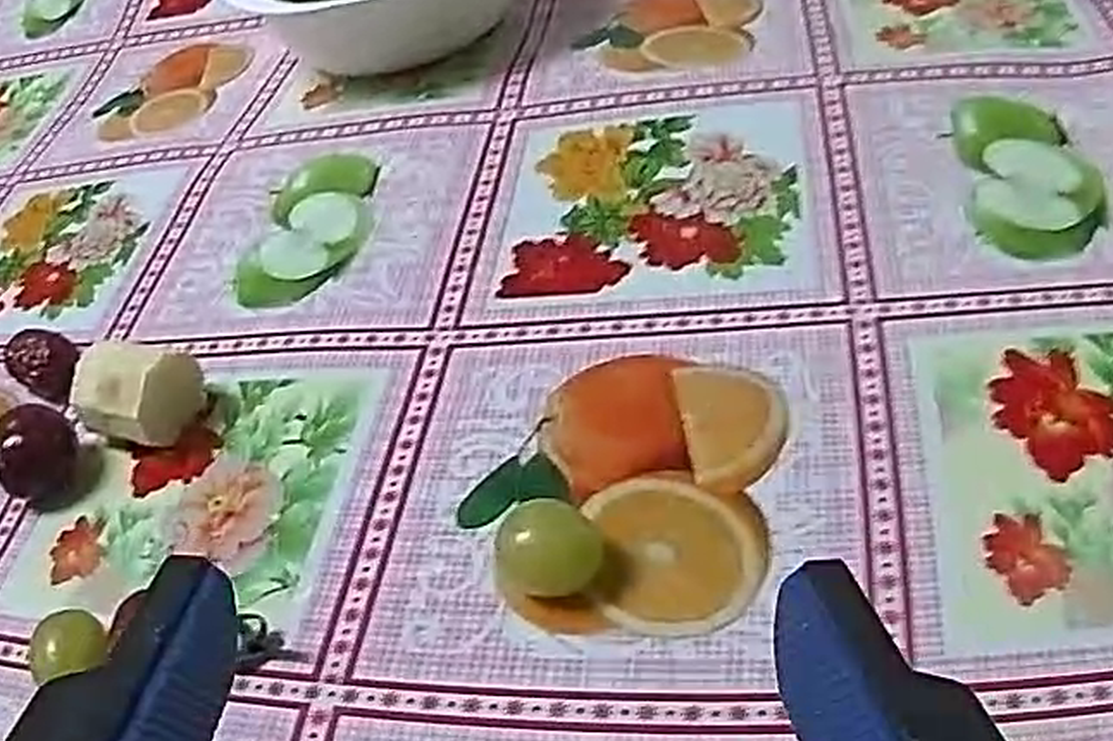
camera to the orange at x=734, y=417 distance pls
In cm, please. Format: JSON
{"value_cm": 26.6}

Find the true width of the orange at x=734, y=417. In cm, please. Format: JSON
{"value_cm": 2.7}

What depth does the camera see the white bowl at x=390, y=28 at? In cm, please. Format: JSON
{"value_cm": 42.4}

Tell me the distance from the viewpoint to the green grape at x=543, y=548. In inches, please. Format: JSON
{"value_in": 9.0}

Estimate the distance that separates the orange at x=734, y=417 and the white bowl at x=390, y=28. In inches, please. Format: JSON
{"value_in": 9.3}

